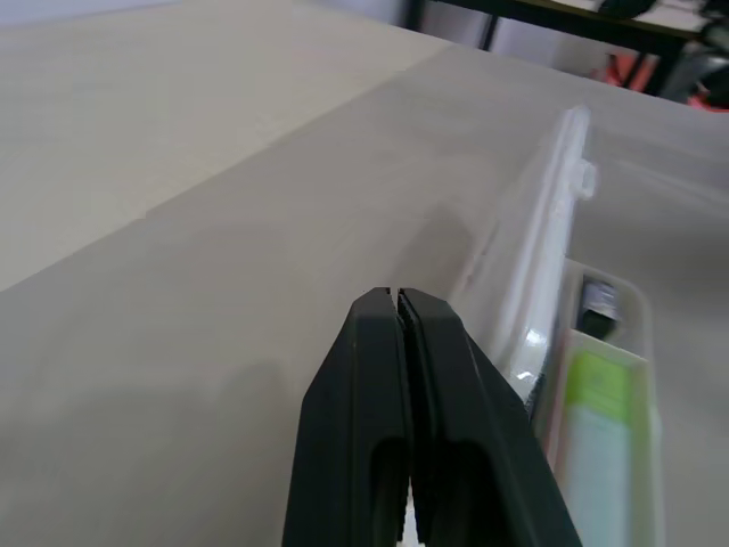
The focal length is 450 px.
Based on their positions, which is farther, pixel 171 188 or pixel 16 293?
pixel 171 188

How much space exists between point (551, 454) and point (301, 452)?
0.12 m

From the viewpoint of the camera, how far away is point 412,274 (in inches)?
9.59

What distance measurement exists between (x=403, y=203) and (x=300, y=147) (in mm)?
102

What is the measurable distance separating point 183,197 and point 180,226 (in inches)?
1.23

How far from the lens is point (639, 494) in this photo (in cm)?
15.0

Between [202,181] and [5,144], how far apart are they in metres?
0.14

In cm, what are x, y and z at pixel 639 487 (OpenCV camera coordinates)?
(9.5, 7.3, 15.2)

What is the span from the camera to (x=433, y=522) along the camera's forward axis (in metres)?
0.07

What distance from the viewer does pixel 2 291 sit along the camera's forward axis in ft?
0.66

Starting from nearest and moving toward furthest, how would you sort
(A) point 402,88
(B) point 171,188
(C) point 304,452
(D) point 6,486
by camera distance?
(C) point 304,452 → (D) point 6,486 → (B) point 171,188 → (A) point 402,88

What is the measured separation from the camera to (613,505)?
0.473ft

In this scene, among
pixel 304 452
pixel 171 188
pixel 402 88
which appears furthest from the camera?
pixel 402 88

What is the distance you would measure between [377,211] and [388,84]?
0.838ft

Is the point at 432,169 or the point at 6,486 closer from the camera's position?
the point at 6,486

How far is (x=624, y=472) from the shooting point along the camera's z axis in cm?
15.4

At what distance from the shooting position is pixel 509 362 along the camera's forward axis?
94mm

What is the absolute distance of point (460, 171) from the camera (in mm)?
349

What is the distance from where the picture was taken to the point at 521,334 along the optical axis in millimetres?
99

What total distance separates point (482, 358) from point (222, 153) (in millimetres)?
300

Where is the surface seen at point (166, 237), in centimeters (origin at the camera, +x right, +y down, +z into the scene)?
(-10.9, -2.1, 24.6)

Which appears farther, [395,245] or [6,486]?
[395,245]

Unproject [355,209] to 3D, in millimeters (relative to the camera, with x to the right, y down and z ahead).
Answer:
(-6, -43, 288)
